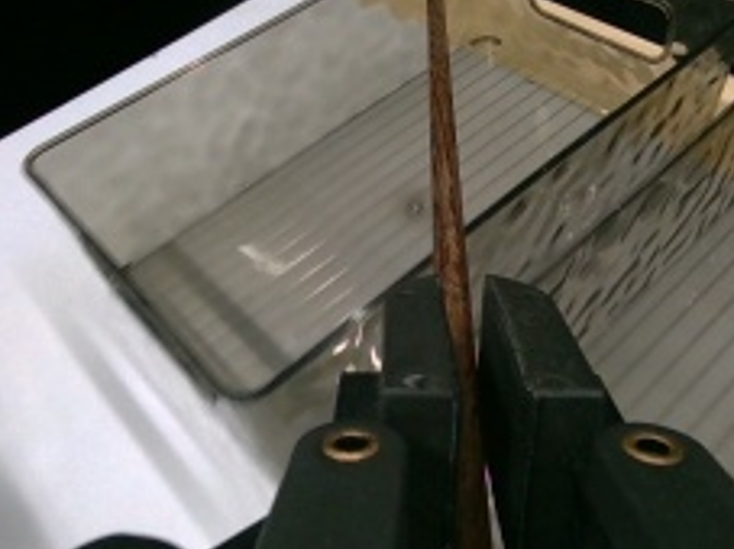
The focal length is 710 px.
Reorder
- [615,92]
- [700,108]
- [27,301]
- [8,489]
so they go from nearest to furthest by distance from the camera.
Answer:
[8,489], [700,108], [27,301], [615,92]

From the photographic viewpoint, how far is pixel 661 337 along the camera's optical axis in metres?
0.272

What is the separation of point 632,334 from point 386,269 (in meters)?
0.106

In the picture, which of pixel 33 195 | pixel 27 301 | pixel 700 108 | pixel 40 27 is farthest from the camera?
pixel 40 27

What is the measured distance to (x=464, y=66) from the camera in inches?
15.60

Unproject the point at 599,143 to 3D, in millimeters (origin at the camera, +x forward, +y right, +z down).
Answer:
(247, 83, -46)

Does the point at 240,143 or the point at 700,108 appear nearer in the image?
the point at 700,108

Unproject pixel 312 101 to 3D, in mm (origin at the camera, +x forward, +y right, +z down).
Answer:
(356, -27, -87)

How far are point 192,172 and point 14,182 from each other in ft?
0.412

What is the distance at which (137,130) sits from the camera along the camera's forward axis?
301mm

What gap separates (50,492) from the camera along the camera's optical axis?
272 millimetres

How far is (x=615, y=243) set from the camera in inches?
9.25

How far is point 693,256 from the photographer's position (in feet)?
0.964

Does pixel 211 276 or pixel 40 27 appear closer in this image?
pixel 211 276

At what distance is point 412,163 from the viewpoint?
13.84 inches

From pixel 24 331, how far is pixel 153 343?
6.5 cm

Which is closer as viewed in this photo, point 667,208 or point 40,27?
point 667,208

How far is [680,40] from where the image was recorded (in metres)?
0.313

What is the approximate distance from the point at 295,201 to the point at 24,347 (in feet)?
0.457

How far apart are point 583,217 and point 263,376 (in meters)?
0.143

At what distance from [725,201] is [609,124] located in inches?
3.68

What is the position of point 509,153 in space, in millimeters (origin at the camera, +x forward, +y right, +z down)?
(346, 71, -60)

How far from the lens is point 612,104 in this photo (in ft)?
1.172
